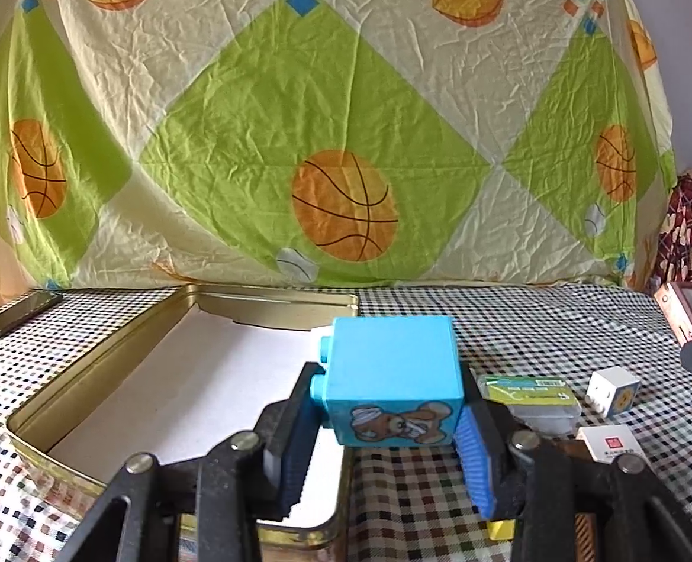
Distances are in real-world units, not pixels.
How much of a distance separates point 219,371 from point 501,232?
47.5 cm

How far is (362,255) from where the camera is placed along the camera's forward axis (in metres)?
0.531

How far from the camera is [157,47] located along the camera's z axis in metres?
0.390

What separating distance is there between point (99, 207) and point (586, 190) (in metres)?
0.841

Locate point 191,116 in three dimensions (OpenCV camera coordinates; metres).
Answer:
(-0.220, -0.225, 0.433)

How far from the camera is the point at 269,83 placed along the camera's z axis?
43.8 centimetres

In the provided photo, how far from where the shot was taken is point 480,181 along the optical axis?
52.6 cm

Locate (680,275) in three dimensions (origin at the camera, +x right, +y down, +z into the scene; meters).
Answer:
(0.773, -0.012, 0.573)

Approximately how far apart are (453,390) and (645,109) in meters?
0.892

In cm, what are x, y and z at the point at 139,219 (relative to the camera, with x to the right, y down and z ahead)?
(-31.4, -9.2, 47.9)

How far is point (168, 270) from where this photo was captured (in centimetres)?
51.3

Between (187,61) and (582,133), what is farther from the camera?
(582,133)

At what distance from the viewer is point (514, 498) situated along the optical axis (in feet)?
0.201

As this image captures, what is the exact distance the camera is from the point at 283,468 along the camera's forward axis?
0.074 meters

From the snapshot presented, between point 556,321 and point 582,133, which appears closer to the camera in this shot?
point 556,321

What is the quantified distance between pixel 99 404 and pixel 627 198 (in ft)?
2.878

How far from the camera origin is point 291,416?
8.9cm

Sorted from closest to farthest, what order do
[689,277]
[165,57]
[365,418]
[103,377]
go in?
[365,418], [103,377], [165,57], [689,277]

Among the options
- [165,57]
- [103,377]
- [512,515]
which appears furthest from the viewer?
[165,57]

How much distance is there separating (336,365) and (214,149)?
44.5 cm

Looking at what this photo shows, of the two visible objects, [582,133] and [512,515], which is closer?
[512,515]

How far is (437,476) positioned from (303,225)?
384mm

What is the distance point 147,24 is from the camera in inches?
14.72
